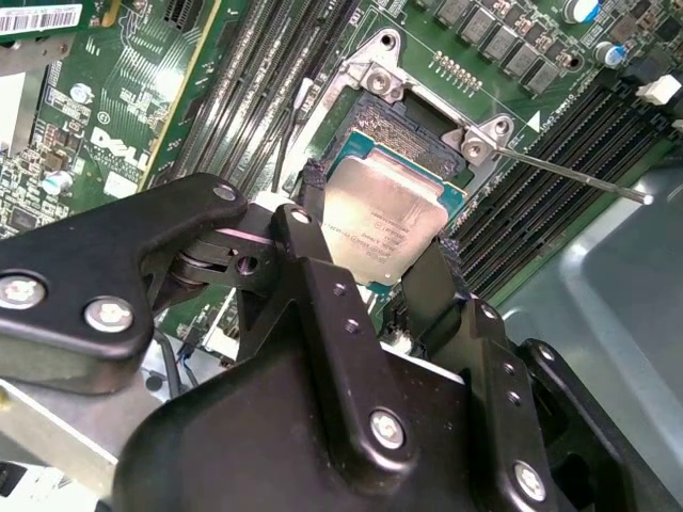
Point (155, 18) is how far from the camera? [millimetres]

Roughly 155 mm from the viewpoint.

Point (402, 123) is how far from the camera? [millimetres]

Roughly 166 mm from the viewpoint.

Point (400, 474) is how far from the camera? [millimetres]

Roughly 58 mm from the viewpoint.

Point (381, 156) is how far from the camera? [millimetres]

Roughly 140 mm from the viewpoint.

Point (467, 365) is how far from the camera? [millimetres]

Roughly 98 mm from the viewpoint.

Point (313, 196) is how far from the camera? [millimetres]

Roughly 128 mm from the viewpoint.

